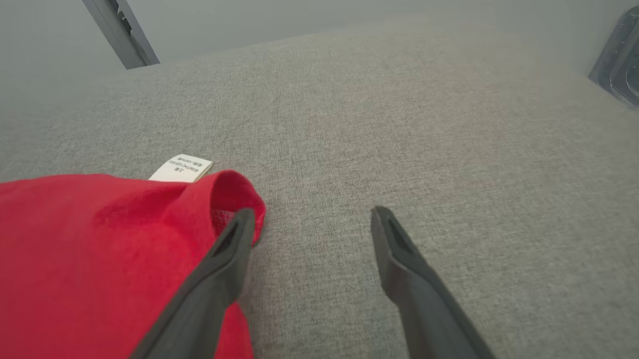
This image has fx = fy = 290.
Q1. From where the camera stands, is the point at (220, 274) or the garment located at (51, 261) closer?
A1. The point at (220, 274), I think.

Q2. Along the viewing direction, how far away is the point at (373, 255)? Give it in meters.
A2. Roughly 0.128m.

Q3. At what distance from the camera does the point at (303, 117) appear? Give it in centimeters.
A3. It's 19.0cm away.

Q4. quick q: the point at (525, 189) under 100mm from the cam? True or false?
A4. False.

